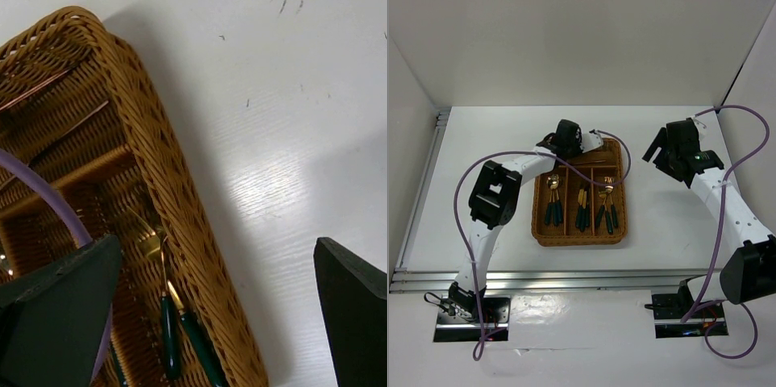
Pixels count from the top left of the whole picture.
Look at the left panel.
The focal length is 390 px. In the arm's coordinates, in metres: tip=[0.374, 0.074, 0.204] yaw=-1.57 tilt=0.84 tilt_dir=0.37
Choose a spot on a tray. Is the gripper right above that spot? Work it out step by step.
Tray: pixel (202, 258)
Where the gripper would land: (309, 196)
Error right in the picture: about -0.081 m
Error up in the picture: about -0.052 m
Picture right, in the arm's axes = (cos(yaw), sin(yaw)) = (cos(-1.57), sin(-1.57)) = (0.001, -1.000)
Picture up, in the arm's axes = (-sin(yaw), cos(yaw)) = (1.000, 0.001)
Move = error right * picture right + error up * picture up = -0.081 * (0.001, -1.000) + (-0.052) * (1.000, 0.001) = (-0.052, 0.081) m
New position = tip + move = (0.374, 0.074) + (-0.052, 0.081) = (0.322, 0.155) m
Distance to move = sqrt((-0.052)^2 + 0.081^2) = 0.096 m
Lined up (within 0.02 m)? 0.096 >= 0.02, so no
